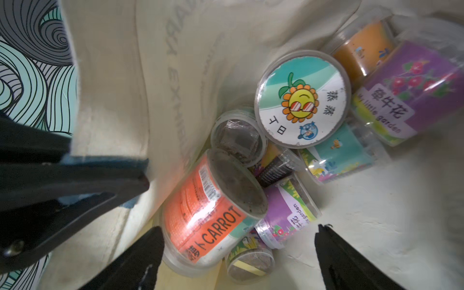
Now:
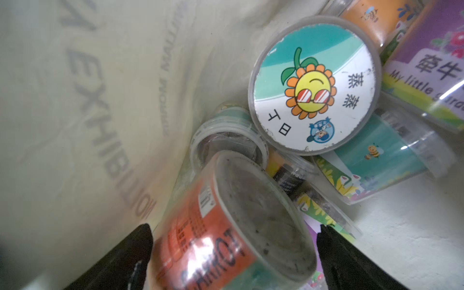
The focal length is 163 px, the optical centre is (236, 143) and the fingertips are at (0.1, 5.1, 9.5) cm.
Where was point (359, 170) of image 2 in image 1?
[325, 156]
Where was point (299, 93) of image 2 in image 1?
[291, 104]
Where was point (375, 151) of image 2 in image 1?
[337, 144]
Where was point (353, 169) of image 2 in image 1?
[322, 156]
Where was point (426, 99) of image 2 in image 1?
[372, 118]
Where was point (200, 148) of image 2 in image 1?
[219, 131]
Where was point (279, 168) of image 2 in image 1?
[274, 157]
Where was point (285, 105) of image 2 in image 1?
[282, 113]
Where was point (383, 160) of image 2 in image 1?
[342, 151]
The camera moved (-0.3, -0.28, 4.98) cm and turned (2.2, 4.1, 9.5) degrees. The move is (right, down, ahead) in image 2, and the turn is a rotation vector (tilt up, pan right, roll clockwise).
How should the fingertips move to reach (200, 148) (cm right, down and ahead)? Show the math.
Match in image 1: (219, 131)
Lens distortion: small
Corrected for the turn = (219, 131) rotated by (-2.2, -4.1, -9.5) degrees = (206, 141)
Disparity in y = 141 - 148 = -7 px, too small to triangulate
Estimated depth: about 14.2 cm
Right of the camera = (x - centre x) * depth / focal length = (200 - 236) * 14.2 / 163 = -3.1 cm
Down from the camera = (y - centre y) * depth / focal length = (148 - 143) * 14.2 / 163 = 0.4 cm
Offset = (right, down, depth) - fingertips = (-3.1, 0.4, 14.2) - (0.1, 5.1, 9.5) = (-3.2, -4.7, 4.7) cm
Would closing now pinch that exact spot? no
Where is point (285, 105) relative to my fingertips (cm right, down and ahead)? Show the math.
Match in image 1: (282, 113)
Lens distortion: small, but non-square pixels can throw off triangulation
Estimated depth: about 11.7 cm
Right of the camera: about 3.5 cm
Down from the camera: about -2.5 cm
Offset = (right, down, depth) - fingertips = (3.5, -2.5, 11.7) - (0.1, 5.1, 9.5) = (3.4, -7.6, 2.2) cm
Would closing now pinch that exact spot? no
